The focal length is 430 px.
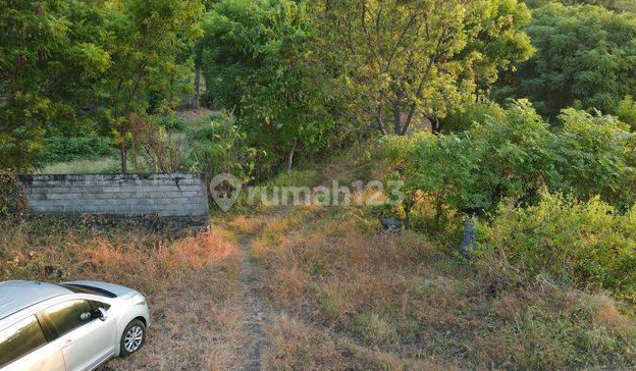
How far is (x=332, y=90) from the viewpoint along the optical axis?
10.2 meters

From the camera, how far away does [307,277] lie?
6359 mm

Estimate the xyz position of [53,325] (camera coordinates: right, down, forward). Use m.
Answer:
(-2.57, 1.36, 4.11)

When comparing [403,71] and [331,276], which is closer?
[331,276]

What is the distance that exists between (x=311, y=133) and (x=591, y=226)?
709cm

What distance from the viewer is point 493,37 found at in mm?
11593

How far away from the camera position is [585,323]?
4895mm

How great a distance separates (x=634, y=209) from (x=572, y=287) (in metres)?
1.50

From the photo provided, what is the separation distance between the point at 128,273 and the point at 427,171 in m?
5.03

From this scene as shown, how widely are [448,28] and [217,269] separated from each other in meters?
7.13

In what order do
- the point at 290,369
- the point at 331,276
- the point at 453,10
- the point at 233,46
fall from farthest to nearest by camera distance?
the point at 233,46 > the point at 453,10 > the point at 331,276 > the point at 290,369

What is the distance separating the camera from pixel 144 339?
5.06 meters

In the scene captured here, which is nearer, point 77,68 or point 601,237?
point 601,237

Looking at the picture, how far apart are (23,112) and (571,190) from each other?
30.4 ft

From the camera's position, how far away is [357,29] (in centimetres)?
984

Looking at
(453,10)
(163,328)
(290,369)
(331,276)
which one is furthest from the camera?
(453,10)

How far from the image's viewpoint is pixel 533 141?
735 cm

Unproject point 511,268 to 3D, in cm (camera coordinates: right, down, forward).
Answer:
(252, 109, 568)

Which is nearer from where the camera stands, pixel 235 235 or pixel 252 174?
pixel 235 235

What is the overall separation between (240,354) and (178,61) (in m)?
9.88

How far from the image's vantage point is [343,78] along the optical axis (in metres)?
9.98

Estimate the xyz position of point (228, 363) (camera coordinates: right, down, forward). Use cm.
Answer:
(-99, 197, 471)

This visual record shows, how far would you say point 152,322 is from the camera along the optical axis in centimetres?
549
